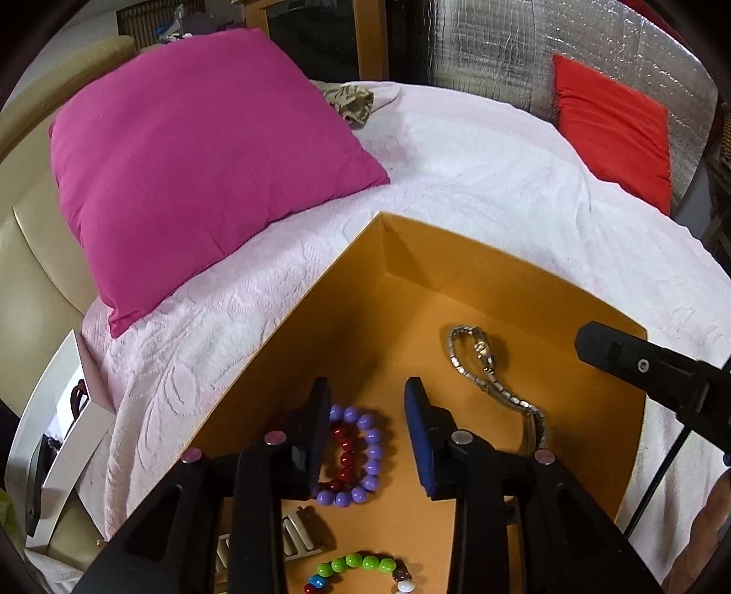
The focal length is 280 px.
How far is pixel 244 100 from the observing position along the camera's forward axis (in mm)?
215

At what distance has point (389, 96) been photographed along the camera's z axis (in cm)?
37.0

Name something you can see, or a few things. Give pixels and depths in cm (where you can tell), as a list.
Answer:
- red cushion (612, 133)
- pale pink bedspread (480, 183): 33.6 cm
- magenta cushion (192, 174): 20.1 cm
- dark red bead bracelet (346, 453)
- orange box (293, 338): 15.1 cm
- multicoloured bead bracelet (361, 569)

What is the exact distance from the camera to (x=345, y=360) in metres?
0.183

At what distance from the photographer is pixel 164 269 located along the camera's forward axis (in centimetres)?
22.2

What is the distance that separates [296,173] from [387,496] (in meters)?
0.296

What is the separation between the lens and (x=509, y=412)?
0.151m

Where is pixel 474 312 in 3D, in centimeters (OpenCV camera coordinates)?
(8.1, 0.0, 19.5)

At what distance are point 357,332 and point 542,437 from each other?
5.57 inches

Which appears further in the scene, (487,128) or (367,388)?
(487,128)

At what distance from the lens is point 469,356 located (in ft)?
0.577

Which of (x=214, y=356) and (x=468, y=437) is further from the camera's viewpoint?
(x=214, y=356)

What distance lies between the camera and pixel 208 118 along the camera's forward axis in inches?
7.71

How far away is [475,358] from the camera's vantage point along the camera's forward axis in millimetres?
175

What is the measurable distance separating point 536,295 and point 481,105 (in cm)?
44.5

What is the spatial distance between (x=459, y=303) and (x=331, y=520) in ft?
0.559

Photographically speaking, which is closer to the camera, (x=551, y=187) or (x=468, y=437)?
(x=468, y=437)

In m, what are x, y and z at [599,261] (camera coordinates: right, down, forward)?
(0.262, -0.057, 0.227)
